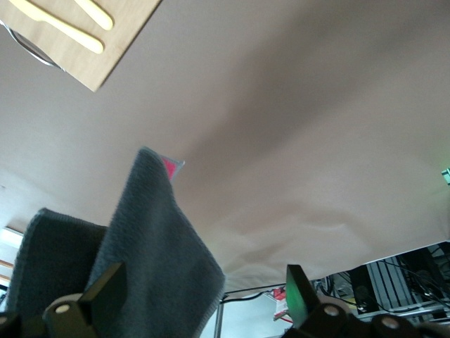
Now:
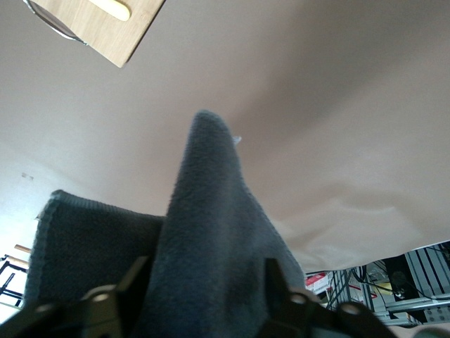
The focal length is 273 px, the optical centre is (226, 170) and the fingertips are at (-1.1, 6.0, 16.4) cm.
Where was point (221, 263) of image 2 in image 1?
[144, 265]
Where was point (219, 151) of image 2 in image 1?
[152, 181]
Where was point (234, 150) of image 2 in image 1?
[168, 179]
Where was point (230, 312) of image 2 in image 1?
[152, 302]
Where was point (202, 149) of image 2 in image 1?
[139, 180]
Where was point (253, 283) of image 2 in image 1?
[176, 282]
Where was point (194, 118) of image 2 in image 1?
[137, 153]
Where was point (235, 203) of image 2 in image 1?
[166, 221]
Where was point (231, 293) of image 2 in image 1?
[154, 288]
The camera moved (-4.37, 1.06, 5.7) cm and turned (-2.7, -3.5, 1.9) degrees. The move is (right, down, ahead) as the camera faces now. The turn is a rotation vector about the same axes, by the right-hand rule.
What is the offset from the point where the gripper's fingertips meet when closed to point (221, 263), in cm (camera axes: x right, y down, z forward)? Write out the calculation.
In image 1: (144, 265)
Lens distortion: small
Corrected for the turn = (144, 265) rotated by (2.7, 3.5, -1.9) degrees = (166, 252)
Shift in x = 166 − 221 = -55 px
Pixels from centre = 166 − 226 = -60 px
Depth = (focal length × move right − pixels from centre × move ahead) ÷ shift = (273 × (-4.37) − (-60) × 5.7) ÷ (-55) = (-1193.01 − (-342)) ÷ (-55) = -851.01 ÷ (-55) = 15.5 cm
Right of the camera = (x − centre x) × depth ÷ focal length = (221 − 226) × 15.5 ÷ 273 = -0.3 cm
Down from the camera = (y − centre y) × depth ÷ focal length = (263 − 170) × 15.5 ÷ 273 = 5.3 cm
From the fingertips = (right, down, depth) − fingertips = (-0.3, 5.3, 15.5) − (-1.1, 6.0, 16.4) = (0.8, -0.7, -0.9) cm
Is that point where the fingertips would close? yes
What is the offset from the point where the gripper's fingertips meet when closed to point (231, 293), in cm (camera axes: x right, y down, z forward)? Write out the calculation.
In image 1: (154, 288)
Lens distortion: small
Corrected for the turn = (154, 288) rotated by (2.7, 3.5, -1.9) degrees = (176, 274)
Shift in x = 176 − 231 = -55 px
Pixels from centre = 176 − 226 = -50 px
Depth = (focal length × move right − pixels from centre × move ahead) ÷ shift = (273 × (-4.37) − (-50) × 5.7) ÷ (-55) = (-1193.01 − (-285)) ÷ (-55) = -908.01 ÷ (-55) = 16.5 cm
Right of the camera = (x − centre x) × depth ÷ focal length = (231 − 226) × 16.5 ÷ 273 = 0.3 cm
Down from the camera = (y − centre y) × depth ÷ focal length = (293 − 170) × 16.5 ÷ 273 = 7.4 cm
From the fingertips = (right, down, depth) − fingertips = (0.3, 7.4, 16.5) − (-1.1, 6.0, 16.4) = (1.4, 1.4, 0.1) cm
Is that point where the fingertips would close? maybe
